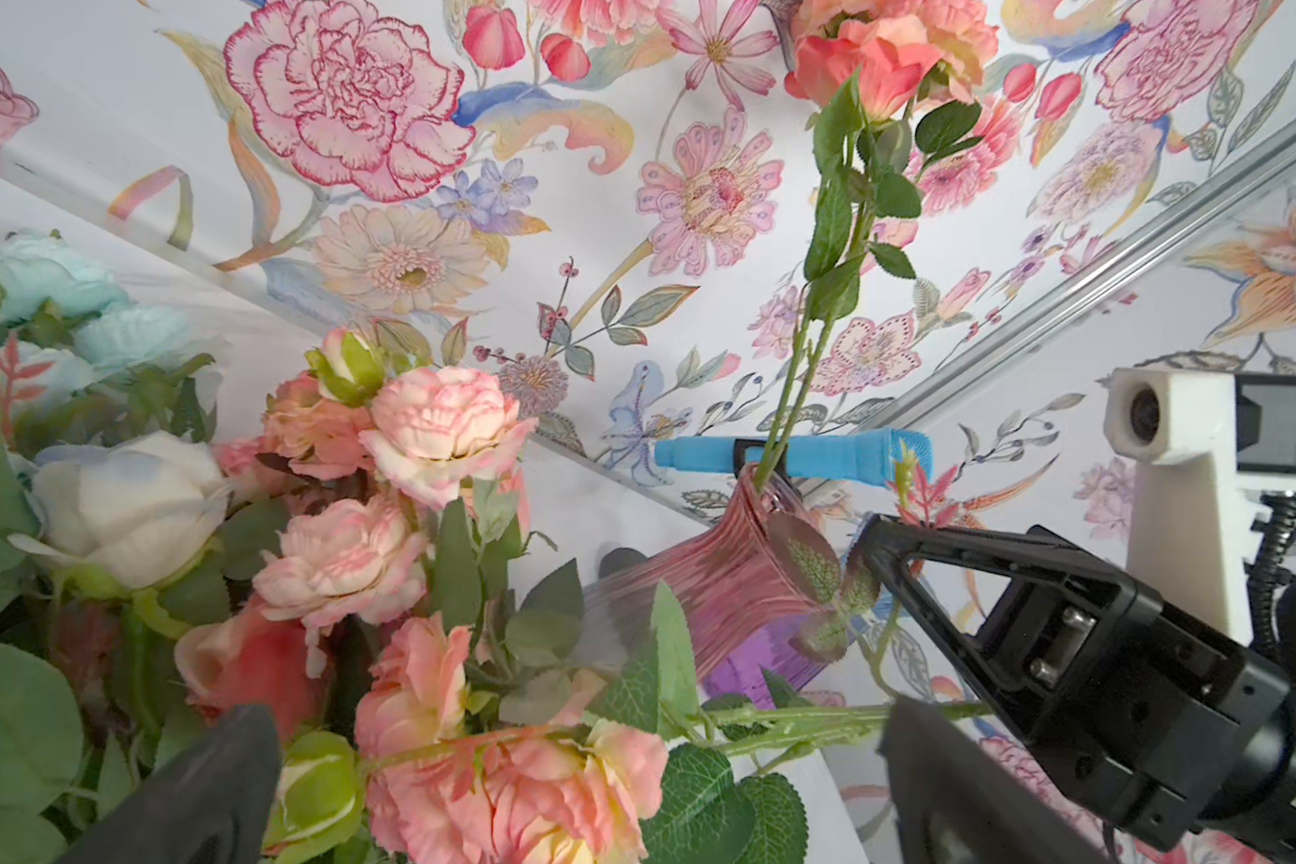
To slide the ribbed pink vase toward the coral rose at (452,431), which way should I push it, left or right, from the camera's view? left
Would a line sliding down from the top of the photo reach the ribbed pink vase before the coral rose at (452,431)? no
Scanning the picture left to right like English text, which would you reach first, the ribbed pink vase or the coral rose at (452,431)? the coral rose
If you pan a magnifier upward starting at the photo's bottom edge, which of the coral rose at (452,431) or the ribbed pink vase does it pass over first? the ribbed pink vase
